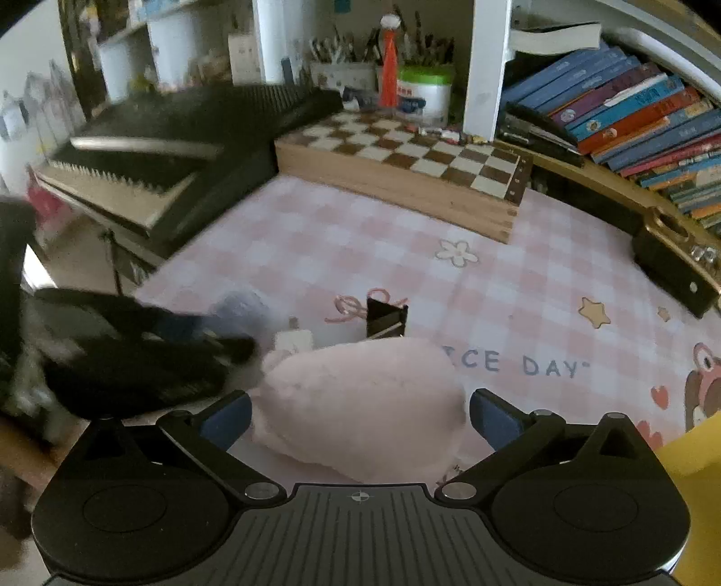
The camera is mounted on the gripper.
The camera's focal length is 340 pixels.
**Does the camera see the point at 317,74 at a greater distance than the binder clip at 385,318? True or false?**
True.

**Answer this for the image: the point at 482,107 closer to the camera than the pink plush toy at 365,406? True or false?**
False.

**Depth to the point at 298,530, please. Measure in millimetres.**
Around 45 mm.

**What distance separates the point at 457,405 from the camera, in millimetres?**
Around 143 mm.

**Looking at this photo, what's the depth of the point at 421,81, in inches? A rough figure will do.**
Around 16 in.

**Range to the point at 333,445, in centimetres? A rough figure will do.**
Around 14 cm.

